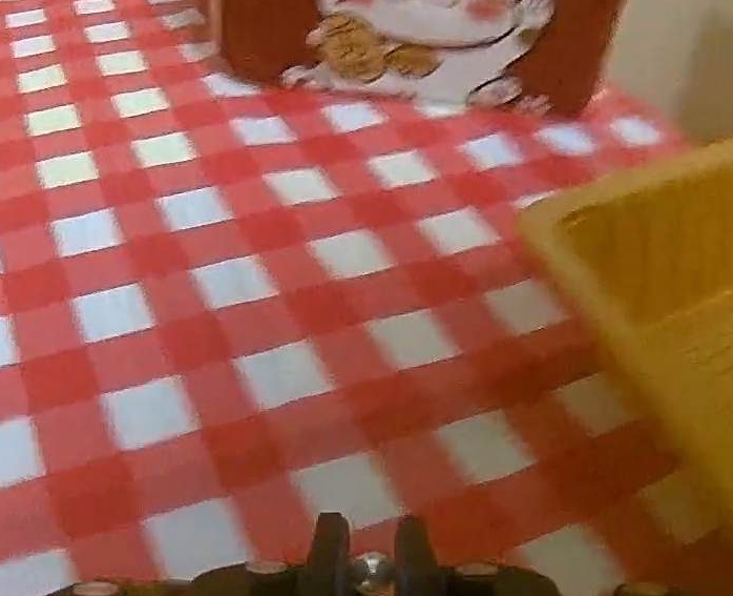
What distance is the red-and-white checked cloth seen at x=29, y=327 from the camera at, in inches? about 11.3 in
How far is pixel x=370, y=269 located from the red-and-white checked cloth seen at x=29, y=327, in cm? about 14.3 cm
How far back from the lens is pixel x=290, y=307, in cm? about 31.1 cm
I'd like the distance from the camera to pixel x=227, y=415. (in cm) about 26.7 cm
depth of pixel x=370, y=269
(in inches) about 13.1 in
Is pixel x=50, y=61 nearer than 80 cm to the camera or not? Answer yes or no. yes
